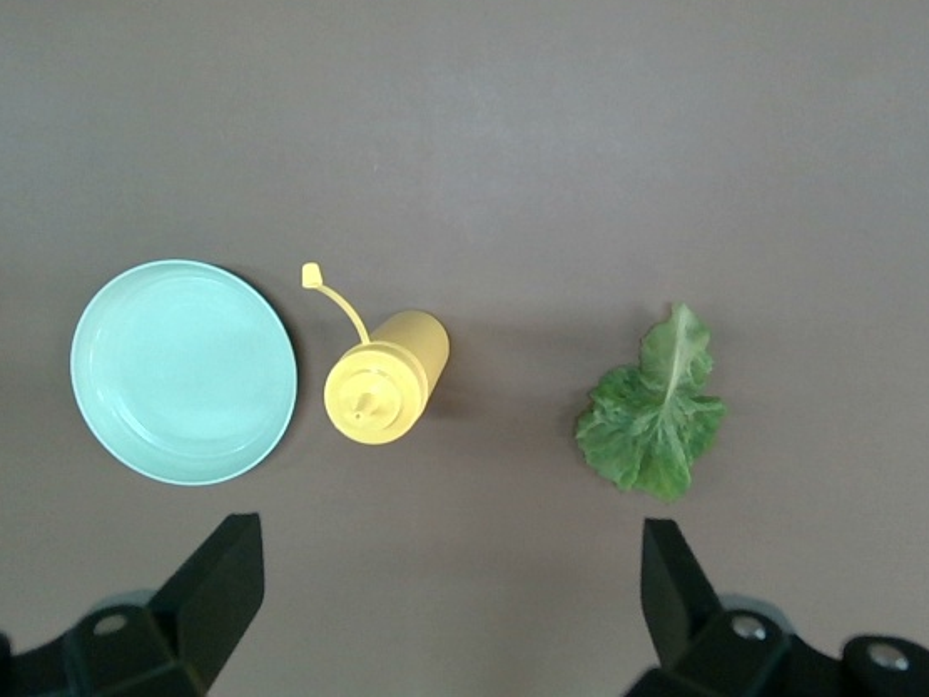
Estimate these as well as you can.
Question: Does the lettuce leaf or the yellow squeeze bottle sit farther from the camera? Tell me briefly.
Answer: I think the lettuce leaf.

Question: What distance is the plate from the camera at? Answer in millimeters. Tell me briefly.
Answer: Roughly 569mm from the viewpoint.

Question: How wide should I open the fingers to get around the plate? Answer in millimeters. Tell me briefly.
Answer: Around 197mm, I'd say.

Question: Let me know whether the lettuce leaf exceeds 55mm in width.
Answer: yes

